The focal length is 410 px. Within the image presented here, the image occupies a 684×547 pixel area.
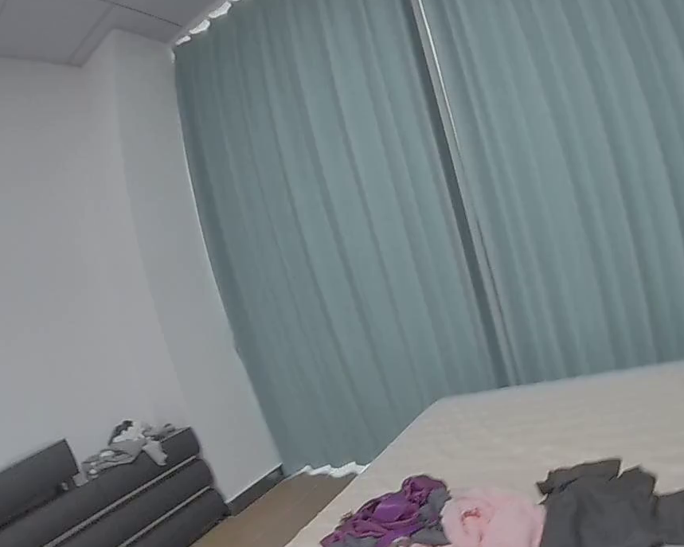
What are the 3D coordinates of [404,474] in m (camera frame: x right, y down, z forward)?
(0.140, 0.508, 0.972)

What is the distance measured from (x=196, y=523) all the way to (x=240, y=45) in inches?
102.52

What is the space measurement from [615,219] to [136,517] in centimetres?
250.5

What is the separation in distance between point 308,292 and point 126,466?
4.099ft

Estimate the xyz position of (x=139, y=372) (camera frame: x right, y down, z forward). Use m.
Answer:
(-1.209, 0.512, 2.395)

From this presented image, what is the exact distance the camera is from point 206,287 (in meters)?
2.541

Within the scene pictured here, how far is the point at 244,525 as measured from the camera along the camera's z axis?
1984 mm

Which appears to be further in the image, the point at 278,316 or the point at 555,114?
the point at 278,316

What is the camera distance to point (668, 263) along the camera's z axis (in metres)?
1.288

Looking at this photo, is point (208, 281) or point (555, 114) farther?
point (208, 281)

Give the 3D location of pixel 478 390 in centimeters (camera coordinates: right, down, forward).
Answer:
(61.5, 52.7, 176.6)

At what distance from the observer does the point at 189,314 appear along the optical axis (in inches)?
94.51

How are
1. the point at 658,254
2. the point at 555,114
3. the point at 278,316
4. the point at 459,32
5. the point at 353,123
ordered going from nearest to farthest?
the point at 658,254 → the point at 555,114 → the point at 459,32 → the point at 353,123 → the point at 278,316

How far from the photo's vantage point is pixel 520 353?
1638 millimetres

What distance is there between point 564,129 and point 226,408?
2229 millimetres

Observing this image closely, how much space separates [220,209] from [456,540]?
235.4cm

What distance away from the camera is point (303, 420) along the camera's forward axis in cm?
239.1

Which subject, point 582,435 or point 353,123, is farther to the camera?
point 353,123

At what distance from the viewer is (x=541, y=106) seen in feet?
5.093

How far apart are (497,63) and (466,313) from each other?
1100mm

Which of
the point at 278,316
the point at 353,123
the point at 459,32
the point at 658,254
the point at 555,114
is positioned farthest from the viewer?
the point at 278,316

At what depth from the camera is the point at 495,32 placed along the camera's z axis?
1.642m

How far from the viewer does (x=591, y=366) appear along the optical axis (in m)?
1.469
